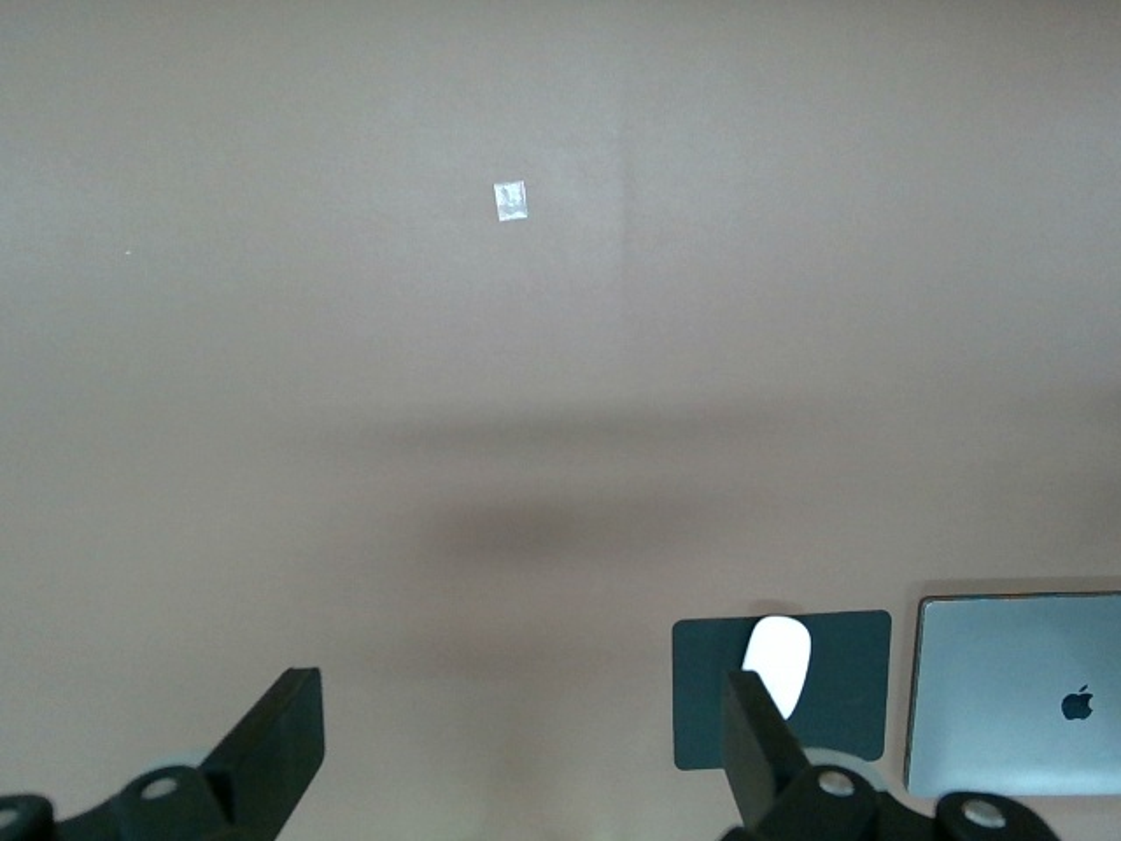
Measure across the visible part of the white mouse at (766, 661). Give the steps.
Actual size ≈ 6.2 cm
Opposite edges: (744, 655), (807, 673)
Apparent size = √((807 − 744)² + (673 − 655)²) = 66 px
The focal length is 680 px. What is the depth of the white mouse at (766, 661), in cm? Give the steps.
Depth = focal length × actual size / apparent size = 680 × 6.2 / 66 = 63.9 cm
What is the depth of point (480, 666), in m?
0.645
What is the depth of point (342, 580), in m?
0.627
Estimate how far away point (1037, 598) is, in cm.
62.2
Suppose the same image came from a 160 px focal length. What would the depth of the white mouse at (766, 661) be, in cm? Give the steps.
Depth = focal length × actual size / apparent size = 160 × 6.2 / 66 = 15.0 cm
